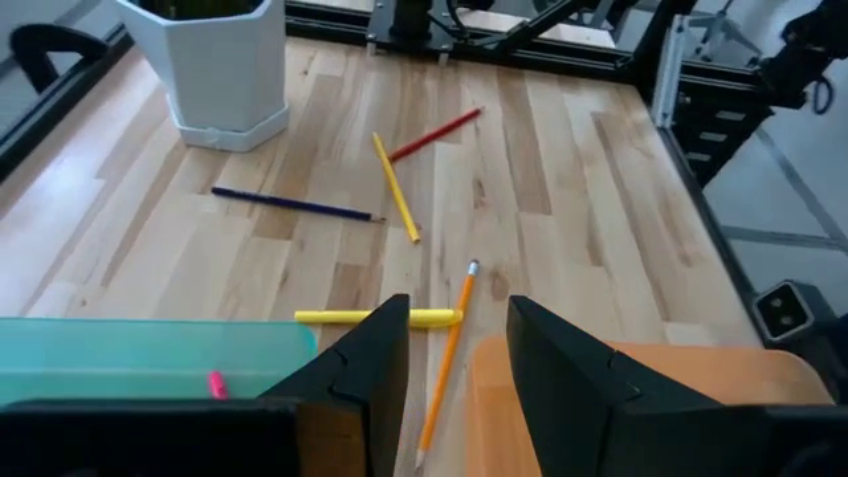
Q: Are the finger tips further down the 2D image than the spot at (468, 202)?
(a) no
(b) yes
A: b
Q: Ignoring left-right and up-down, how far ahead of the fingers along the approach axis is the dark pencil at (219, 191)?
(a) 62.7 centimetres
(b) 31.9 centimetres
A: b
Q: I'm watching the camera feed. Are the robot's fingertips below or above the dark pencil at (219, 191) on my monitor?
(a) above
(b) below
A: b
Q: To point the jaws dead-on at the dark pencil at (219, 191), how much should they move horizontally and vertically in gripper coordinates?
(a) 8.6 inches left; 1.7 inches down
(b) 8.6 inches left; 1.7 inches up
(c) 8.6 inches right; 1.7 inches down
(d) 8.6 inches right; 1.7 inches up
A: a
